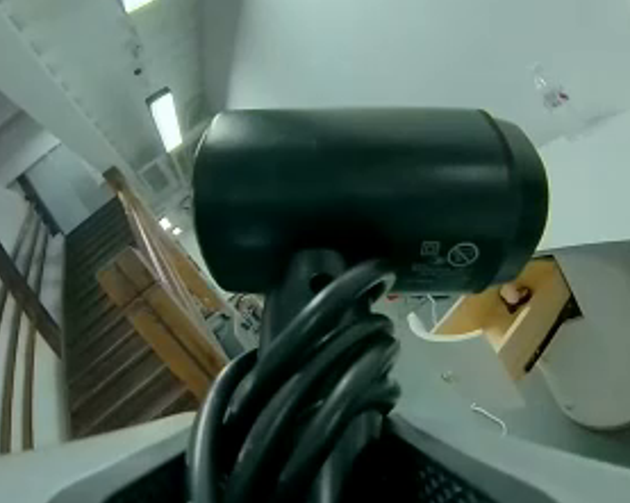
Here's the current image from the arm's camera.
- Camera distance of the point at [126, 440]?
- Estimated at 0.076 m.
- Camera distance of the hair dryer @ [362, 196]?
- Estimated at 0.109 m.
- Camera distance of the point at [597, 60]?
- Estimated at 0.656 m.
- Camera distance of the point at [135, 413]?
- Estimated at 2.104 m.
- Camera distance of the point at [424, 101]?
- Estimated at 1.262 m.
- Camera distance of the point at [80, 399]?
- Estimated at 2.265 m.
